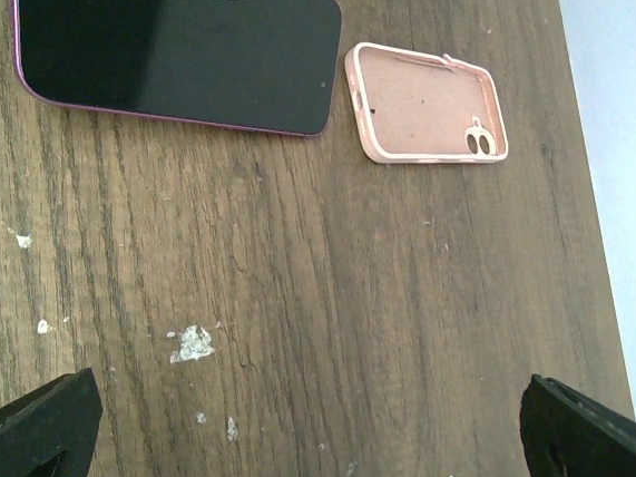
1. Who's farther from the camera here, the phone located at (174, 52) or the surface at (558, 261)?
The surface at (558, 261), it's more distant.
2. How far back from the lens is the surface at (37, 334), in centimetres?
Close to 15.8 centimetres.
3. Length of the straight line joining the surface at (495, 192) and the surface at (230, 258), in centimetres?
It's about 23.7 centimetres.
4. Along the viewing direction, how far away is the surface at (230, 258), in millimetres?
Close to 207 millimetres.
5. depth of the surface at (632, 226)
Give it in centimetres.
About 47.0 centimetres.
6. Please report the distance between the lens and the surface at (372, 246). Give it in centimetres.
26.3 centimetres or so.
